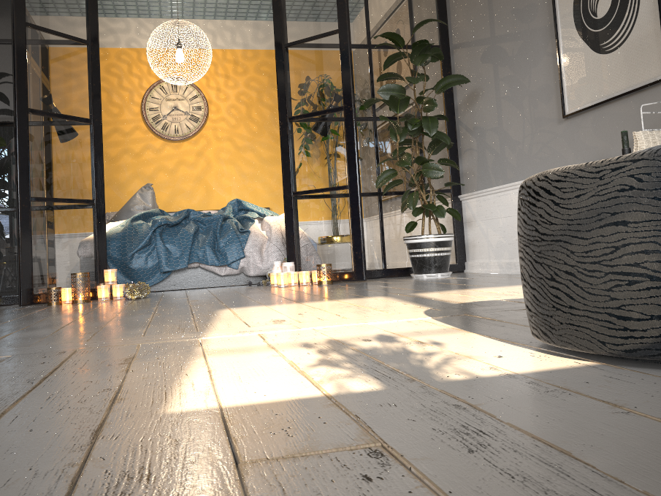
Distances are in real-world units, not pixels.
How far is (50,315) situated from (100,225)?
1379 millimetres

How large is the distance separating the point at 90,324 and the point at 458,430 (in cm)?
200

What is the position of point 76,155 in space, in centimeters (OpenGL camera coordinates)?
(-169, 61, -426)

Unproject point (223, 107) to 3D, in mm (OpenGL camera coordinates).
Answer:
(-1226, 1600, -7281)

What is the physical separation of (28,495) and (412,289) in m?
2.77

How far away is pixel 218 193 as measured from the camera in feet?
23.8

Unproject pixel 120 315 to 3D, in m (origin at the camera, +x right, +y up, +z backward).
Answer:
(-0.90, -0.29, -2.79)

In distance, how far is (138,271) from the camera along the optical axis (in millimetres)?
4854

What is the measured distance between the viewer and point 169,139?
710cm

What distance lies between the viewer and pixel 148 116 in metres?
7.05

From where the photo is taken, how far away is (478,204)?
15.6ft

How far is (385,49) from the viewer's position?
16.2 feet

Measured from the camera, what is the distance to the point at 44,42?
13.4ft

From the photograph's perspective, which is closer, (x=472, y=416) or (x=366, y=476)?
(x=366, y=476)

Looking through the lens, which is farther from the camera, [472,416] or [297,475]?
[472,416]

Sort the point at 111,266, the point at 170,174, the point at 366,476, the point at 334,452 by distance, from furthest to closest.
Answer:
the point at 170,174
the point at 111,266
the point at 334,452
the point at 366,476

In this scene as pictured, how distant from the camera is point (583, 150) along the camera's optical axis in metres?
3.51

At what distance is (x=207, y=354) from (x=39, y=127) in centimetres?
316

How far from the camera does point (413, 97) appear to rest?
196 inches

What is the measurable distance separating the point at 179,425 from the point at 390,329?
958 mm

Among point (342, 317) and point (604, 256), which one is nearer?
point (604, 256)

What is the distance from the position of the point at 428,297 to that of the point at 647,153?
1.78m

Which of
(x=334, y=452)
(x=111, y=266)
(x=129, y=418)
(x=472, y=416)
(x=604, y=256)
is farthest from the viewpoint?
(x=111, y=266)
